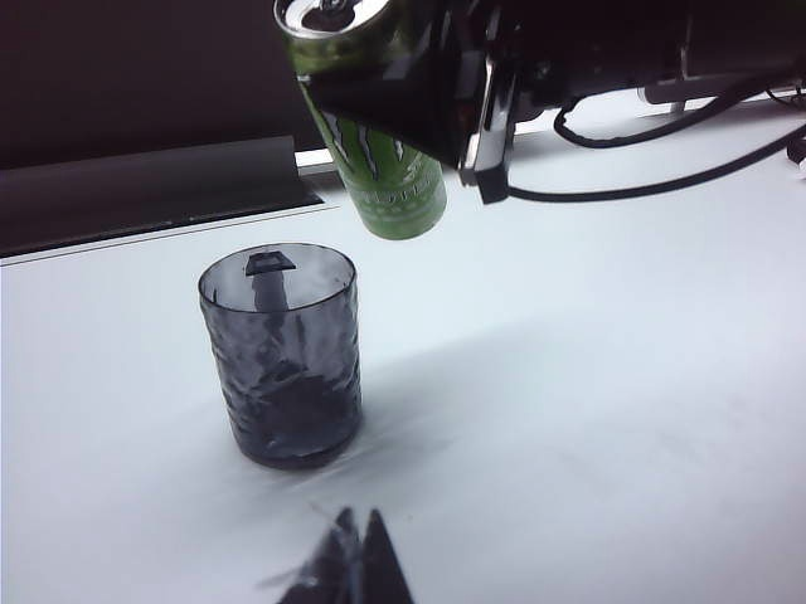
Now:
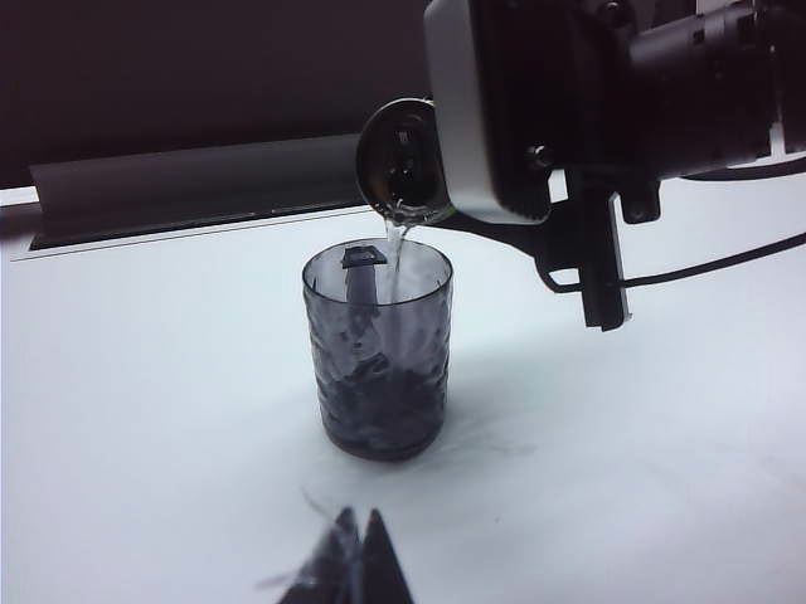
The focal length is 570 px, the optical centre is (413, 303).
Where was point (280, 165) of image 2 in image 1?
[187, 173]
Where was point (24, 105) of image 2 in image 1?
out of view
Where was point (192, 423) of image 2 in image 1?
[91, 446]
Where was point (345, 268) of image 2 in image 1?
[250, 275]
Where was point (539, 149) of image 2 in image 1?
moved
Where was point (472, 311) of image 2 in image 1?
[387, 313]
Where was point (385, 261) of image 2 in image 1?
[293, 266]
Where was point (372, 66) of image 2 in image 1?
[279, 71]
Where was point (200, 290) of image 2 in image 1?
[101, 305]
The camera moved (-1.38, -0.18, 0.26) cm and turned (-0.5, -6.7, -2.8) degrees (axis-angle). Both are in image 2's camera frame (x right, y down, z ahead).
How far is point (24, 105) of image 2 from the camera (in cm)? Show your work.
Match in image 1: out of view, so can't triangulate
Depth by eye ≈ 56.3 cm
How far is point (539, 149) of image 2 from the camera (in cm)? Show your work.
Match in image 1: it moved, so can't triangulate
Depth by eye ≈ 17.1 cm
